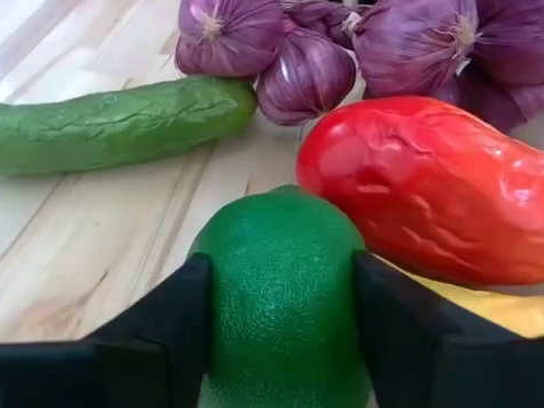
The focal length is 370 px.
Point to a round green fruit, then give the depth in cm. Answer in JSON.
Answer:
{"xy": [283, 283], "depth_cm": 9.3}

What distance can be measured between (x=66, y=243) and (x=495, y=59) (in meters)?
0.207

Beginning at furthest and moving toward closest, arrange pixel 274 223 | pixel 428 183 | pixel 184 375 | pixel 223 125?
pixel 223 125 > pixel 428 183 > pixel 274 223 > pixel 184 375

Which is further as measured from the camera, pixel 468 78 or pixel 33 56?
pixel 33 56

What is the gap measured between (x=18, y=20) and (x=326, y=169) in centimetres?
24.3

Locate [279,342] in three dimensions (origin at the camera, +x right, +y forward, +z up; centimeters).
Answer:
(0.2, 8.9, -3.4)

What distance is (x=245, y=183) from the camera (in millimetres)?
177

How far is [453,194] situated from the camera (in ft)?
0.428

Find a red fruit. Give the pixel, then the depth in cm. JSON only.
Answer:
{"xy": [442, 193], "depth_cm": 13.2}

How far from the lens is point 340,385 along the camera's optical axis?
3.62 inches

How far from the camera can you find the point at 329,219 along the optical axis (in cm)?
11.2

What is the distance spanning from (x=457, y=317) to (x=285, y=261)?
0.041m

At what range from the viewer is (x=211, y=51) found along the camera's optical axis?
0.540ft

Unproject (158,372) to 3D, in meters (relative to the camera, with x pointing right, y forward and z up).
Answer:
(-0.018, 0.057, -0.027)

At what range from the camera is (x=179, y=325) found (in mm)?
67

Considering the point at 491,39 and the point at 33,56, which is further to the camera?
the point at 33,56

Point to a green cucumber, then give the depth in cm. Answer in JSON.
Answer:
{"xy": [79, 125], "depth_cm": 16.5}

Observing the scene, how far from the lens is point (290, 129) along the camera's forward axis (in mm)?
198

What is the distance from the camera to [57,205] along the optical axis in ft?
0.530

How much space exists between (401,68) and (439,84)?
2.3cm
